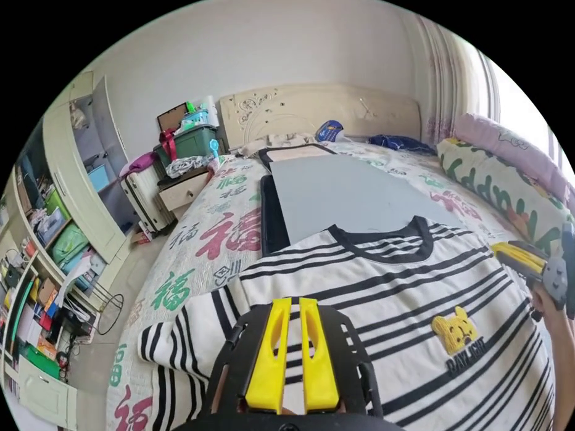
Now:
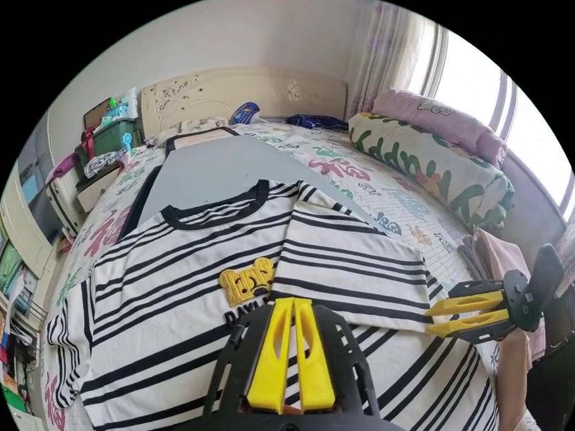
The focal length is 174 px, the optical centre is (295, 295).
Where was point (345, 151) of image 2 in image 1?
[443, 180]
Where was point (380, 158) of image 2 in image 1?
[473, 190]
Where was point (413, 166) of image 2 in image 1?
[504, 202]
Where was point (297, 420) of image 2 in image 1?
on the gripper
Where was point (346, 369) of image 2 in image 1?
on the gripper
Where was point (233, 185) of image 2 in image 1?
[387, 215]
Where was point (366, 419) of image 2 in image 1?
on the gripper
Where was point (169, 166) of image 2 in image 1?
[284, 178]
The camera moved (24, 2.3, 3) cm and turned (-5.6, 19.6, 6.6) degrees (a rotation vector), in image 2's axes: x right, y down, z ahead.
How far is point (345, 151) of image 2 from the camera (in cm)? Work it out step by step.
Match in image 1: (443, 180)
Lens distortion: too large to triangulate
Depth ≈ 79.2 cm
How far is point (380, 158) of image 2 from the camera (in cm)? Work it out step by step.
Match in image 1: (473, 190)
Lens distortion: too large to triangulate
Depth ≈ 80.5 cm
